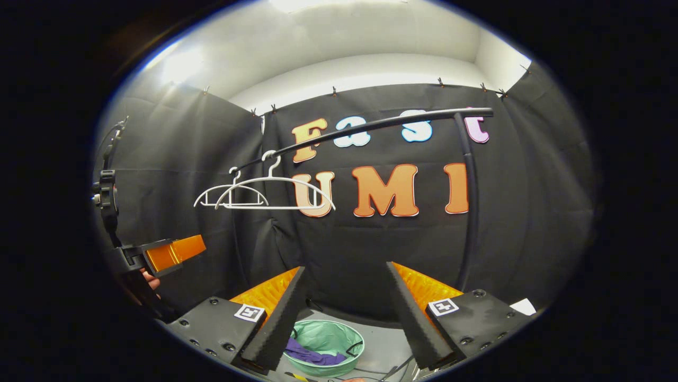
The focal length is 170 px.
Checking: how far is pixel <364, 167> from my camera right now?
Options: 182.6 centimeters | 100.8 centimeters
Answer: 100.8 centimeters
Tell me the distance from the viewpoint to pixel <358, 154>.
Options: 173.2 centimeters | 103.2 centimeters
Answer: 103.2 centimeters
Range to pixel <333, 242>?
Options: 194.5 centimeters | 109.9 centimeters | 344.2 centimeters
Answer: 109.9 centimeters
Identify whichever of pixel <257, 133> and pixel <372, 114> lies farther from the camera.
Options: pixel <257, 133> | pixel <372, 114>
Answer: pixel <257, 133>
closer one? pixel <266, 163> / pixel <450, 246>
Options: pixel <450, 246> | pixel <266, 163>
Answer: pixel <450, 246>
How far is pixel <257, 133> away from pixel <333, 242>?
Options: 124.8 centimeters | 27.1 centimeters | 58.2 centimeters
Answer: 124.8 centimeters
